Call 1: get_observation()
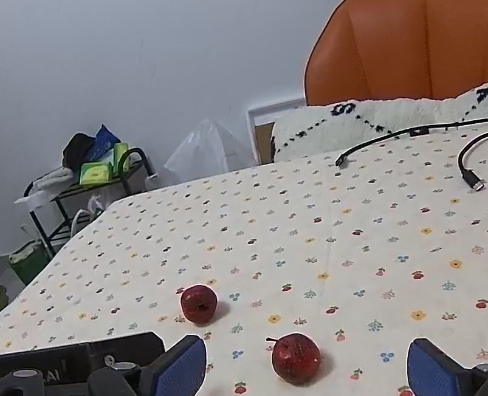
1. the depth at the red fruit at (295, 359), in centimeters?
21.5 cm.
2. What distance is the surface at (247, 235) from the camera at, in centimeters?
38.8 cm.
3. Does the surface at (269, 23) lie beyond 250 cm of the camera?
No.
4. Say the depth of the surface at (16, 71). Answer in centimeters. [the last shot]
196.0 cm.
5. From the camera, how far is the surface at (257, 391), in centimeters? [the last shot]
22.6 cm.
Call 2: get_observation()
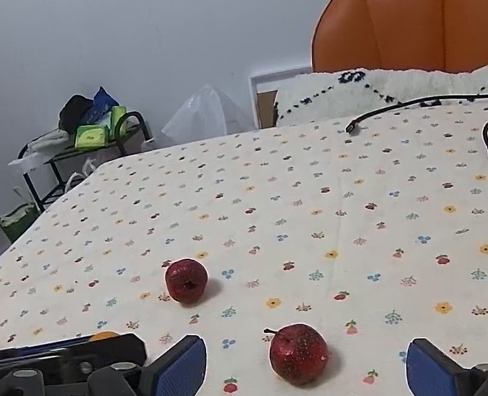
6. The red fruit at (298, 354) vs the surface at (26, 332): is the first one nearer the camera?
Yes.
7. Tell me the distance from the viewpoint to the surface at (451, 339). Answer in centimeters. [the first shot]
20.8 cm.
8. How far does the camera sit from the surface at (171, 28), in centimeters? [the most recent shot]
169.6 cm.
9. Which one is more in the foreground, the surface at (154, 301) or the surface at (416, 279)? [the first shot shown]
The surface at (416, 279).
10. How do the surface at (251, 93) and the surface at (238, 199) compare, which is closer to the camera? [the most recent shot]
The surface at (238, 199).
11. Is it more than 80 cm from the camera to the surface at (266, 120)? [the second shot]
Yes.
